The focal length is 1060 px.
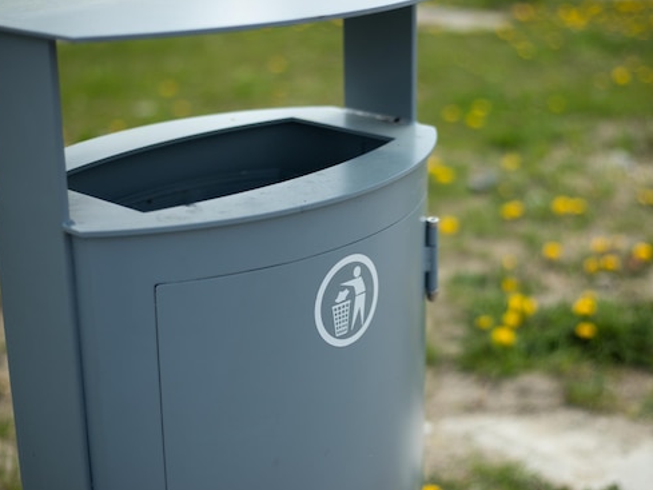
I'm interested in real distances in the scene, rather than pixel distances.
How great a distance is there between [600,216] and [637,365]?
117cm

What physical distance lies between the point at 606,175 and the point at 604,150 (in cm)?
38

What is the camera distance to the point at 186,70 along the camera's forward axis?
267 inches

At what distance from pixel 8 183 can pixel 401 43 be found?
3.27 feet

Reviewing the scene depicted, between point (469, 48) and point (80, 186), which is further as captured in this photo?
point (469, 48)

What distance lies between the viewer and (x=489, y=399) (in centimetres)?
357

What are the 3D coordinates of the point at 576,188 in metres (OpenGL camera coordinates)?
(1.17, 0.26, -4.95)

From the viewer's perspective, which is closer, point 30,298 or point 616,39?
point 30,298

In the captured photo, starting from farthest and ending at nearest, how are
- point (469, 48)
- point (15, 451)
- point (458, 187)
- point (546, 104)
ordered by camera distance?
point (469, 48) > point (546, 104) > point (458, 187) > point (15, 451)

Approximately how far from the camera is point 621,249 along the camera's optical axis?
4.42m

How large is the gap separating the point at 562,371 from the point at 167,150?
1.82m

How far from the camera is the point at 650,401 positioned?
3462mm

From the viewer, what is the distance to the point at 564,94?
6.12 meters

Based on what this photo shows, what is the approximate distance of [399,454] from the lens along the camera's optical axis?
7.73 feet

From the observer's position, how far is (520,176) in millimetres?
5087

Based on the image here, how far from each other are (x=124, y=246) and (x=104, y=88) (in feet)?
15.7

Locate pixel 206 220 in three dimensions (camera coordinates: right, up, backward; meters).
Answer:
(-0.21, 0.04, -1.84)

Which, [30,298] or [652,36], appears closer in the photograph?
[30,298]

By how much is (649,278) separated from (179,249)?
2.82m

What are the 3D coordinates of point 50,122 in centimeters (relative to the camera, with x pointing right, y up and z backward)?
(-47, 21, -182)

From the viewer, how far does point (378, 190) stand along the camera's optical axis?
207 cm

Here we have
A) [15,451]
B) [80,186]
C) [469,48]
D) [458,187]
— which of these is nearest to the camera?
[80,186]

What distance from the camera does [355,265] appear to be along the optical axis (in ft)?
6.78
